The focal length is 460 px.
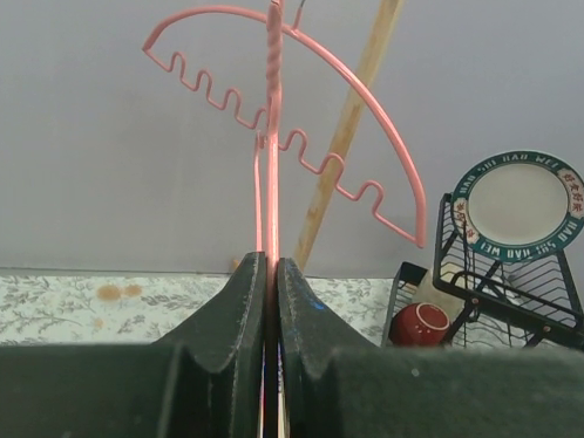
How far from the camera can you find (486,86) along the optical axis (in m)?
0.78

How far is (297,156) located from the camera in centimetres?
78.5

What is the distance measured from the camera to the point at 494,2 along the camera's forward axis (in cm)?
69.8

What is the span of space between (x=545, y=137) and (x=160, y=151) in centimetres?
71.3

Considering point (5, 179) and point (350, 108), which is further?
point (5, 179)

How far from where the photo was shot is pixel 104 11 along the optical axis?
23.13 inches

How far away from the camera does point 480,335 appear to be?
899 millimetres

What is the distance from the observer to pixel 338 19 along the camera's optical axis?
0.66 metres

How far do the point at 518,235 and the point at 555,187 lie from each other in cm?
10.1

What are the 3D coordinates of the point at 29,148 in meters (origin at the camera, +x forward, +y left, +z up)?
(0.675, 0.397, 0.107)

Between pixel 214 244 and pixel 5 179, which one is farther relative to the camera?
pixel 214 244

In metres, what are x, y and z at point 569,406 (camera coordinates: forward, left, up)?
(0.032, -0.019, -0.013)

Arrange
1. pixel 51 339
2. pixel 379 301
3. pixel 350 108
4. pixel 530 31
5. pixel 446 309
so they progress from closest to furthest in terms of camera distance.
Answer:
pixel 350 108, pixel 51 339, pixel 530 31, pixel 446 309, pixel 379 301

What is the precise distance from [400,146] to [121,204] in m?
0.53

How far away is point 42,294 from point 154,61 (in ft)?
1.40

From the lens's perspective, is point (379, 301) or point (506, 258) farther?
point (379, 301)

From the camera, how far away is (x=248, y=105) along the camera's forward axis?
0.71 m

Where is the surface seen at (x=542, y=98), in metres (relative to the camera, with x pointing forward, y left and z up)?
(0.824, -0.445, 0.214)

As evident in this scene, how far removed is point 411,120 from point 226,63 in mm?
330

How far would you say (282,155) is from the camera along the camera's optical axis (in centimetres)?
78.6

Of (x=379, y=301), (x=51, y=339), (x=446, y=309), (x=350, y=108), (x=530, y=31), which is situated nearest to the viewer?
(x=350, y=108)

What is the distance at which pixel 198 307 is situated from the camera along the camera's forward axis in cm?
81.0

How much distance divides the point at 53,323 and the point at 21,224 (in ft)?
0.59
